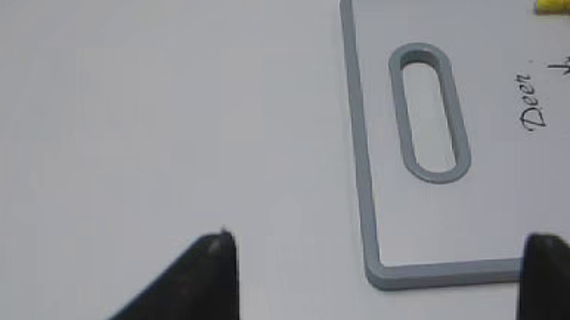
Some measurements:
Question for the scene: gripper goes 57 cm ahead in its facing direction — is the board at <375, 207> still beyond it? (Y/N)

N

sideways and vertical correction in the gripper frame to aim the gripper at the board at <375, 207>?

right by 0.3 cm and down by 12.3 cm

